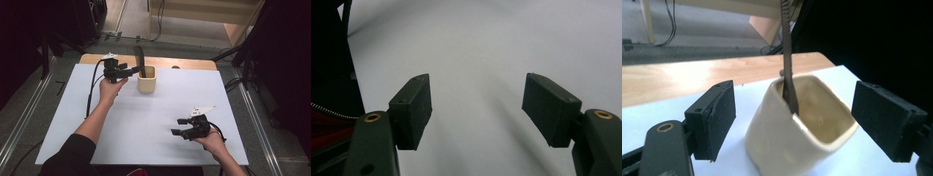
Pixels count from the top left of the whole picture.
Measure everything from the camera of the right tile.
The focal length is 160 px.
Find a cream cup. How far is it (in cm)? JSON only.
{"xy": [798, 135], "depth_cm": 13.2}
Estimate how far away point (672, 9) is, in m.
1.254
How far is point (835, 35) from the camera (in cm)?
125.9
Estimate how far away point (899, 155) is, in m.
0.072
